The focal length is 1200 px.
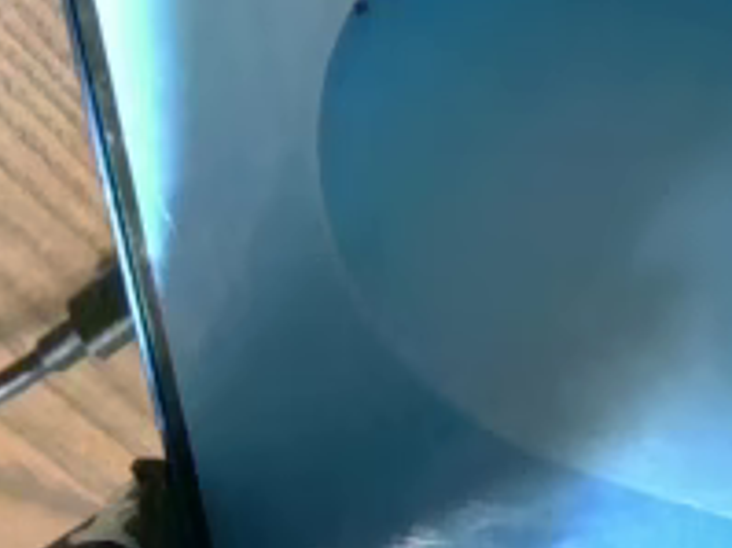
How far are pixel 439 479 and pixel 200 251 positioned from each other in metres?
0.02

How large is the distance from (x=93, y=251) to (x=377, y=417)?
0.13m

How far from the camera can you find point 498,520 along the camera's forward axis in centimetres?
9.1

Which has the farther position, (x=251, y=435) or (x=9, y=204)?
(x=9, y=204)

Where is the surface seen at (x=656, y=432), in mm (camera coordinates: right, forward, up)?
(20, 84, -11)

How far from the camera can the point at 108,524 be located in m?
0.10

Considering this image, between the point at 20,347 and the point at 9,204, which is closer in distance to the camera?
the point at 9,204

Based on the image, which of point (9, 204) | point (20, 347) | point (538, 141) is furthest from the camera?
point (20, 347)

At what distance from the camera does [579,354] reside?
3.26 inches

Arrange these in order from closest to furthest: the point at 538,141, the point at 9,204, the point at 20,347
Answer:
the point at 538,141 < the point at 9,204 < the point at 20,347

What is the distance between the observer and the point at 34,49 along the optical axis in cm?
18.1

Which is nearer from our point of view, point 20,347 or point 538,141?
point 538,141

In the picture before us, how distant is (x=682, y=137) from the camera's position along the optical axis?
7.3 centimetres

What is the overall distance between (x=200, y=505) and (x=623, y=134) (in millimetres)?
45

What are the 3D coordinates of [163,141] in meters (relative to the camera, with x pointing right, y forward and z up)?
(-0.013, 0.083, 0.009)

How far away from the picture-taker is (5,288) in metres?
0.22

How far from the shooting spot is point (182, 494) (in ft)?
0.32

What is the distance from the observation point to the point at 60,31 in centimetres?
17.9

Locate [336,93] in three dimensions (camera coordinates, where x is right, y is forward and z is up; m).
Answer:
(-0.002, 0.078, 0.012)

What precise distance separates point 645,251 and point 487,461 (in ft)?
0.07

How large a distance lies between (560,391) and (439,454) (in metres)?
0.01

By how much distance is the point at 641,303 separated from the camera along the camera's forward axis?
3.14 inches
